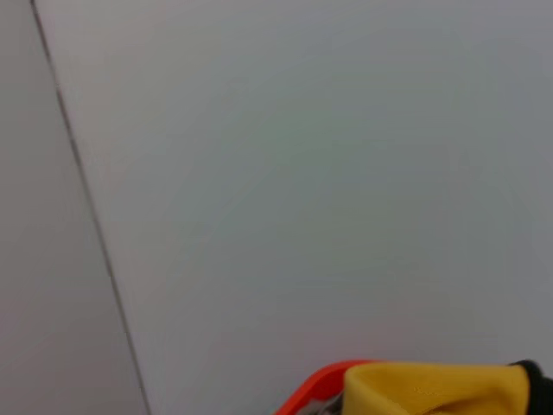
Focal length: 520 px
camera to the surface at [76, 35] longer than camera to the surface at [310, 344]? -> no
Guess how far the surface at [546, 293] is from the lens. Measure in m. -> 0.408
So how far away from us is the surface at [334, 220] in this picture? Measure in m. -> 0.384
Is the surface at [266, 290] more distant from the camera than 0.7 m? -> no
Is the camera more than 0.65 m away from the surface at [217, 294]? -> no
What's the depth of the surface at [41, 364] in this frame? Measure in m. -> 0.400
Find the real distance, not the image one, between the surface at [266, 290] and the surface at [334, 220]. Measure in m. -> 0.073
